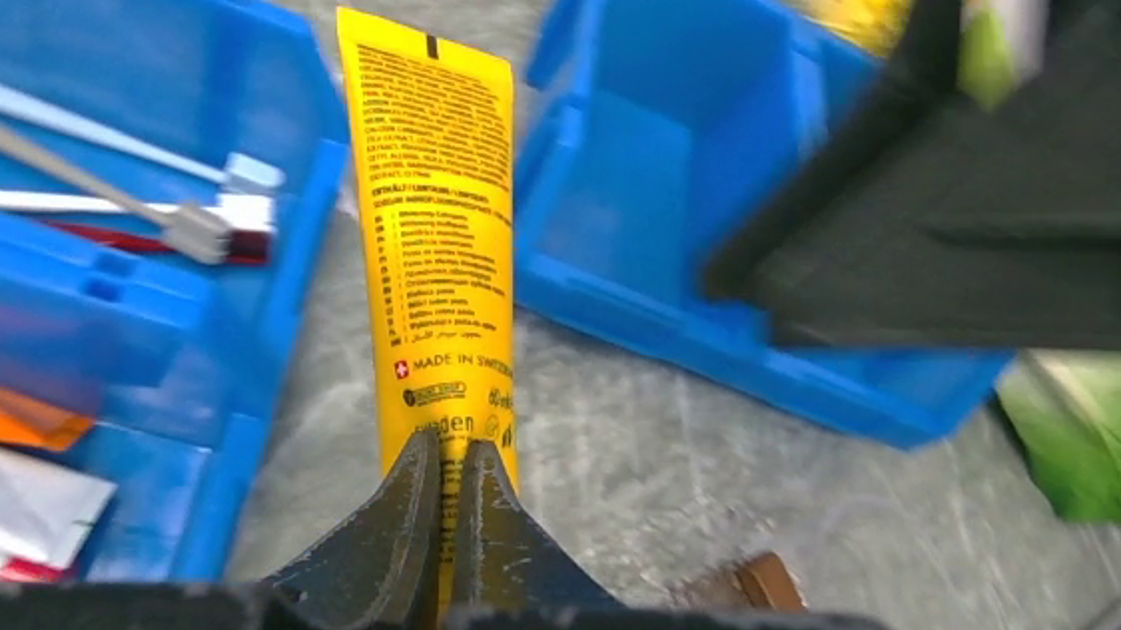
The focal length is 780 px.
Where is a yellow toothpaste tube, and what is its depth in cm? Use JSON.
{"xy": [439, 220], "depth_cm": 15.8}
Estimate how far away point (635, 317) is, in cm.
43.0
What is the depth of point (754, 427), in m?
0.50
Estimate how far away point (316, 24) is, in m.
0.49
